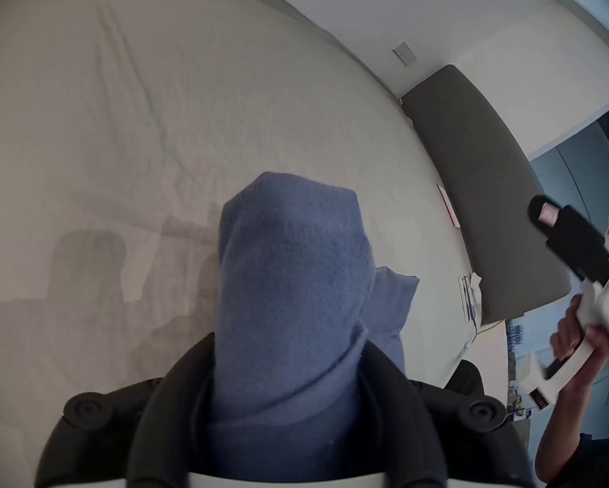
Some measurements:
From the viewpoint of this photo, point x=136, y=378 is 9 cm away.
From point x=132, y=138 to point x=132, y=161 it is 2 cm.
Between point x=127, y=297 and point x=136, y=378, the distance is 5 cm.
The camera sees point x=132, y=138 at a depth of 12 cm.
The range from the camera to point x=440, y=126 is 107 cm.
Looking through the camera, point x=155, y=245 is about 12 cm away.
